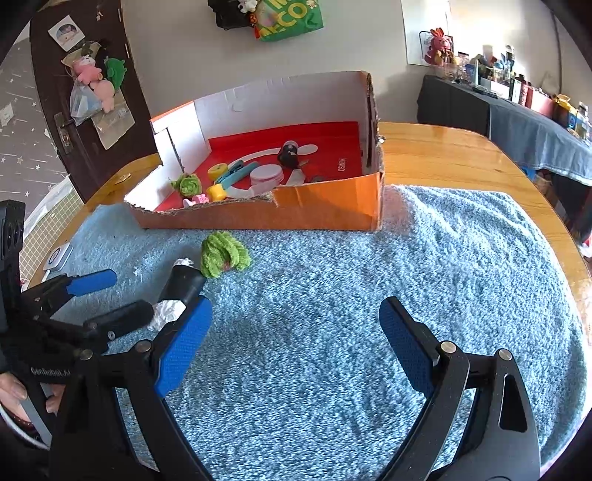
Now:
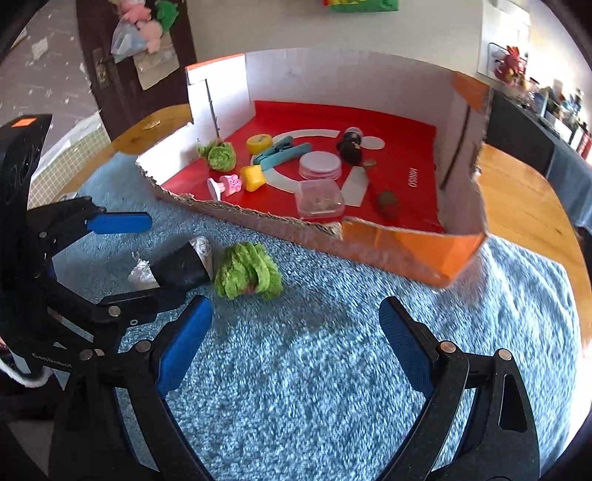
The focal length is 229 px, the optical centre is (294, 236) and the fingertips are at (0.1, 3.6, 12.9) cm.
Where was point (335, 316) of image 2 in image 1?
[291, 267]
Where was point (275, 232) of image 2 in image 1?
[237, 222]
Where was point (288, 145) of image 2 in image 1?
[240, 166]
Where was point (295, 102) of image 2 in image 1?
[241, 133]
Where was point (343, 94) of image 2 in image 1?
[279, 117]
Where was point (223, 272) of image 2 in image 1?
[205, 257]
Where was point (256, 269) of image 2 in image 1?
[227, 248]
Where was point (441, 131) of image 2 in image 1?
[361, 123]
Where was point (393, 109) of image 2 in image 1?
[321, 118]
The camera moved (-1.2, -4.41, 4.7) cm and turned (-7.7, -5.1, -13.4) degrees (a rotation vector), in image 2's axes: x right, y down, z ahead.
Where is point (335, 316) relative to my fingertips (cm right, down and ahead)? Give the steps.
Match in image 1: (291, 267)
Lens distortion: small
With the camera's turn undone = (291, 267) rotated by (7.7, 5.1, 13.4) degrees = (308, 237)
Disparity in y = 237 − 316 = -79 px
Pixels from centre = 237 − 236 = 1 px
Depth = (focal length × move down − pixels from centre × move ahead) ÷ disparity = (229 × (-4.41) − 1 × 4.7) ÷ (-79) = (-1009.89 − 4.7) ÷ (-79) = -1014.59 ÷ (-79) = 12.8 cm
Right of the camera ≈ 2.4 cm
Down from the camera ≈ 4.7 cm
Offset = (right, down, depth) − fingertips = (2.4, 4.7, 12.8) − (0.1, 3.6, 12.9) = (2.3, 1.1, -0.1) cm
Would closing now pinch that exact spot? maybe
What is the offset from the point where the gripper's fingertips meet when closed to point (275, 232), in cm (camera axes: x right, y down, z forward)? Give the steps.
Match in image 1: (237, 222)
Lens distortion: small
With the camera's turn undone = (237, 222) rotated by (7.7, 5.1, 13.4) degrees = (266, 181)
Disparity in y = 181 − 232 = -51 px
Pixels from centre = 181 − 236 = -55 px
Depth = (focal length × move down − pixels from centre × move ahead) ÷ disparity = (229 × (-4.41) − (-55) × 4.7) ÷ (-51) = (-1009.89 − (-258.5)) ÷ (-51) = -751.39 ÷ (-51) = 14.7 cm
Right of the camera = (x − centre x) × depth ÷ focal length = (275 − 294) × 14.7 ÷ 229 = -1.2 cm
Down from the camera = (y − centre y) × depth ÷ focal length = (232 − 236) × 14.7 ÷ 229 = -0.3 cm
Offset = (right, down, depth) − fingertips = (-1.2, -0.3, 14.7) − (0.1, 3.6, 12.9) = (-1.3, -3.9, 1.8) cm
Would closing now pinch that exact spot? no
